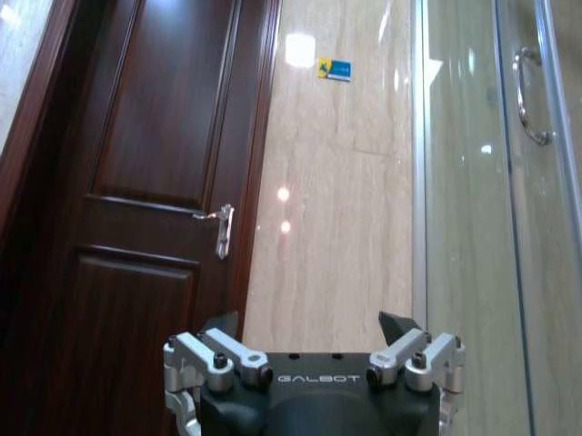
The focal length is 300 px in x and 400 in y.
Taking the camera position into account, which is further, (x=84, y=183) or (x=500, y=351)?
(x=84, y=183)

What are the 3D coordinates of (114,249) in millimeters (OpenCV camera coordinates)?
(-641, 62, 1028)

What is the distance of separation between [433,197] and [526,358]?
1.651 feet

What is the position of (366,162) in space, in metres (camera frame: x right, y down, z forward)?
(0.248, -0.166, 1.025)

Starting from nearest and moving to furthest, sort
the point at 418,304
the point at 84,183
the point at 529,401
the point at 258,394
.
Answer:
the point at 258,394 → the point at 529,401 → the point at 418,304 → the point at 84,183

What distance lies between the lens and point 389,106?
1079 millimetres

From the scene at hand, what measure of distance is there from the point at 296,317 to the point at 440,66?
0.854m

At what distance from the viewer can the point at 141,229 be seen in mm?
1046

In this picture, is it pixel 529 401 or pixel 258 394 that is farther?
pixel 529 401

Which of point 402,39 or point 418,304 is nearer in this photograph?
point 418,304

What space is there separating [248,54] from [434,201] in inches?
33.36

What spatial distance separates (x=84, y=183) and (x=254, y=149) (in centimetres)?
65.4

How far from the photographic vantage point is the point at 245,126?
3.779 feet

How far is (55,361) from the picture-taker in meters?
0.945

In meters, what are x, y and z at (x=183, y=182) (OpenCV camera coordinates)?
(-0.420, -0.122, 1.093)

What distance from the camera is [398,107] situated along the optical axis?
1079mm

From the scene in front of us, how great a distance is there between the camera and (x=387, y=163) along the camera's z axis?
3.371 ft

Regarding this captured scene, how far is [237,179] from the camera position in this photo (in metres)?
1.100

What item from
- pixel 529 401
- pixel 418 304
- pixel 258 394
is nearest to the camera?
pixel 258 394

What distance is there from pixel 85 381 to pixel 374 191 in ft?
3.459

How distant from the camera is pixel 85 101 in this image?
1147 millimetres

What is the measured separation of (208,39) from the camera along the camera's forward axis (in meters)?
1.235

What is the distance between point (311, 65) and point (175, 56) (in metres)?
0.575
